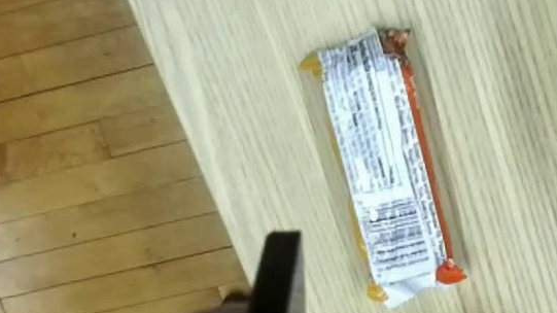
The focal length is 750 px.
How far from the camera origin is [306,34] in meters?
0.334

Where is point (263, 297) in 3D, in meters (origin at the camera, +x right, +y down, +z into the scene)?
(-0.002, 0.024, 0.129)

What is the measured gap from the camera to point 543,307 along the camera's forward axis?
0.354 meters

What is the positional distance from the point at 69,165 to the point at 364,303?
33.61 inches

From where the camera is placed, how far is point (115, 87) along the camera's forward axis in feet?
3.615

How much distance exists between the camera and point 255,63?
341mm

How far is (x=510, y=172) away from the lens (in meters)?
0.339

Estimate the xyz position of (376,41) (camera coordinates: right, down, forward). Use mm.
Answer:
(42, -49, 317)

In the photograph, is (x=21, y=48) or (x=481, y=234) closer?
(x=481, y=234)

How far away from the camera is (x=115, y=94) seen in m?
1.105

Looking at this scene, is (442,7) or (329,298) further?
(329,298)

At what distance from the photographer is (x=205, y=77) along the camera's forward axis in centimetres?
34.5

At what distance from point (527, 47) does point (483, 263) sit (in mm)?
104

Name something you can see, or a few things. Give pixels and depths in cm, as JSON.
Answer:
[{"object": "wrapped bar", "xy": [383, 165], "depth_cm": 31.8}]

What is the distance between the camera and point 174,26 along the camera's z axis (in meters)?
0.341

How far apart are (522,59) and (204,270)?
0.891 meters

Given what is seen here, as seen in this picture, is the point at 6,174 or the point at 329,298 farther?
the point at 6,174

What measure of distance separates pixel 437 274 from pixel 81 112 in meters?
0.863
